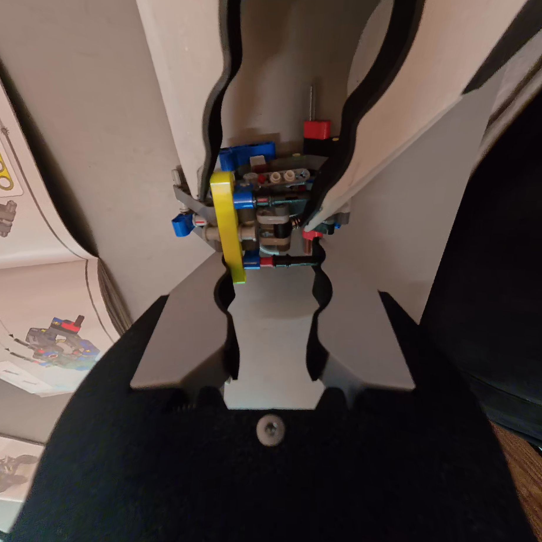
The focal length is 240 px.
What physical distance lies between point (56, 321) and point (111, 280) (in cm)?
4.3

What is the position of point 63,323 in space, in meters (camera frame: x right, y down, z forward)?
(-0.145, 0.037, 0.167)

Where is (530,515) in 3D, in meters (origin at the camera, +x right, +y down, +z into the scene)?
(0.550, 0.516, 0.503)

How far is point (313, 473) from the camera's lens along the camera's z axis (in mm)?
45

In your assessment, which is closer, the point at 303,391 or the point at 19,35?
the point at 19,35

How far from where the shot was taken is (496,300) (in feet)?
0.604

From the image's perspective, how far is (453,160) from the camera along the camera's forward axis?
0.162 metres

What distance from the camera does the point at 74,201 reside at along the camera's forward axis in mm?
144

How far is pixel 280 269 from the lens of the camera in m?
0.190

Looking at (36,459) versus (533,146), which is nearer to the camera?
(533,146)

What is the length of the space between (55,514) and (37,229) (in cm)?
14.9

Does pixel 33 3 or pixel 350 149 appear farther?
pixel 33 3

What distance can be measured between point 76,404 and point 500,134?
317 millimetres

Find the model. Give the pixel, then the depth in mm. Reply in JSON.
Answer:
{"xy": [274, 218], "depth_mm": 106}

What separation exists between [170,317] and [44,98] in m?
0.134

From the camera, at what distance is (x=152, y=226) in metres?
0.159

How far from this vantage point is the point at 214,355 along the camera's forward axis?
2.74 inches

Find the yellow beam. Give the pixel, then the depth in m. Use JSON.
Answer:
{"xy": [227, 224], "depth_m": 0.102}

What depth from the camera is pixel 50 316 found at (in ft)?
0.536
